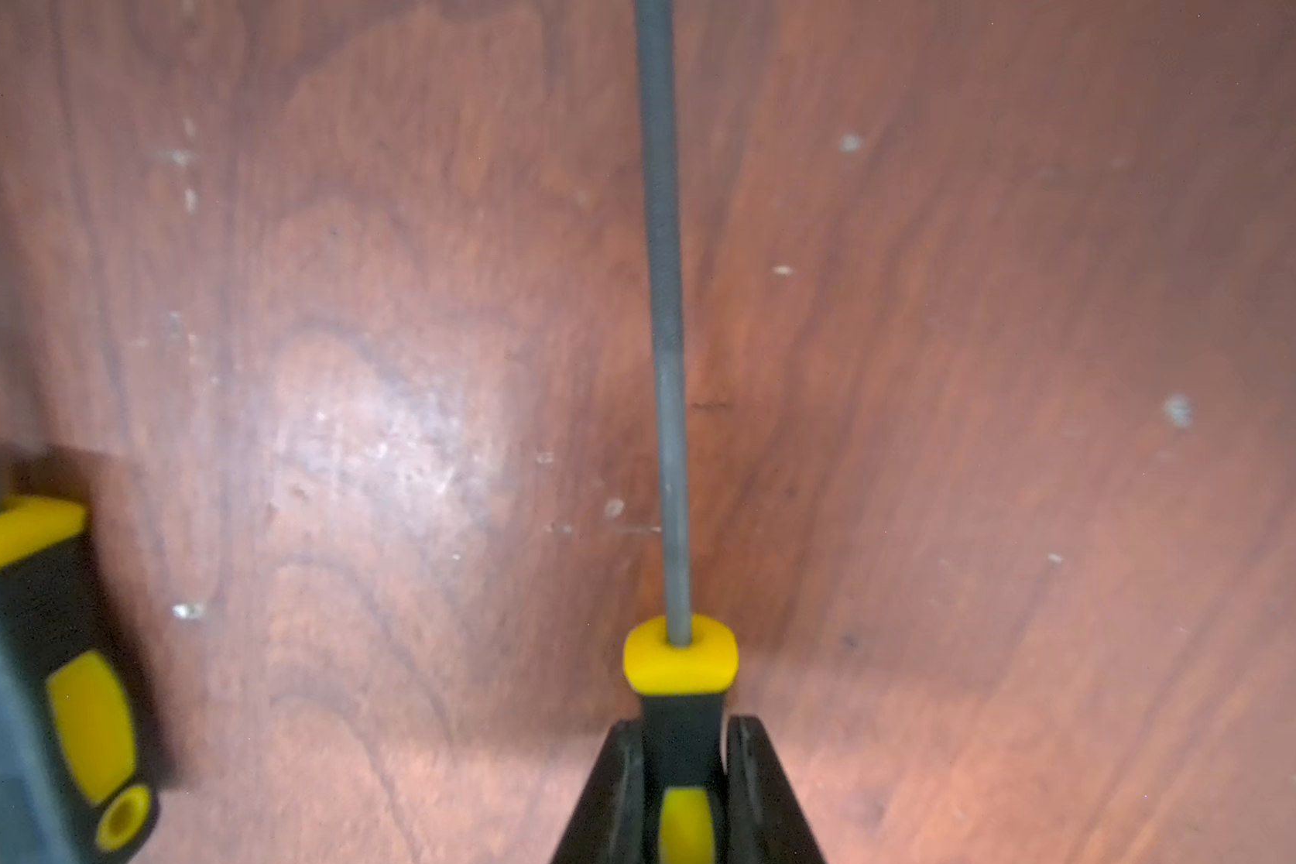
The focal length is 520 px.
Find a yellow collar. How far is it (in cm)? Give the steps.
Pixel: (678, 655)
Endpoints: (623, 658), (738, 653)
Size in pixels = √((738 − 623)² + (658 − 653)²) = 115 px
Real size ≈ 1.9 cm
Distance = focal length × real size ÷ size in pixels = 520 × 1.9 ÷ 115 = 8.6 cm
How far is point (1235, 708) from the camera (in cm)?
12.4
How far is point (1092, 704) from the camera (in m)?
0.117
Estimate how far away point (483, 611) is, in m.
0.091
